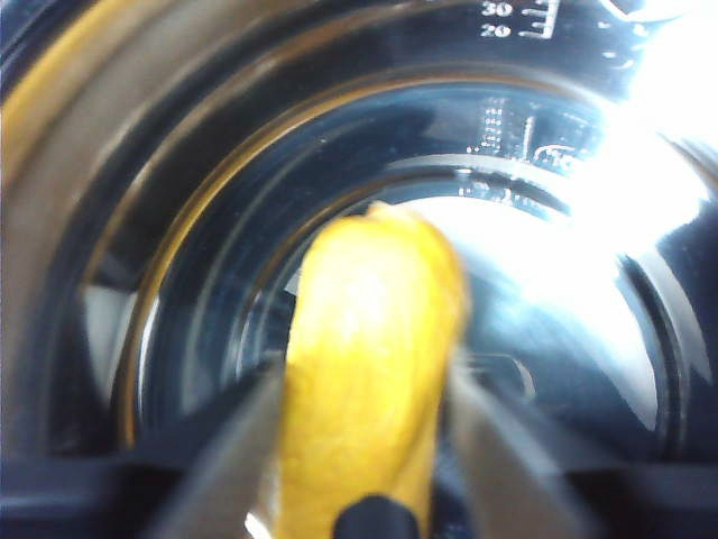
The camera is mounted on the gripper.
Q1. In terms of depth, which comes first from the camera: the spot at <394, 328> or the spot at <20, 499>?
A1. The spot at <20, 499> is closer to the camera.

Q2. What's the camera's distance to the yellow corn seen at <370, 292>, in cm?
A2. That's 11.9 cm.

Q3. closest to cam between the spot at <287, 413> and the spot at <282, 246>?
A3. The closer one is the spot at <287, 413>.

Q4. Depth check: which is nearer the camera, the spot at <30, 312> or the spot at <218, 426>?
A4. The spot at <218, 426> is closer to the camera.

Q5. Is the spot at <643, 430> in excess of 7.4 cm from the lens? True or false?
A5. true

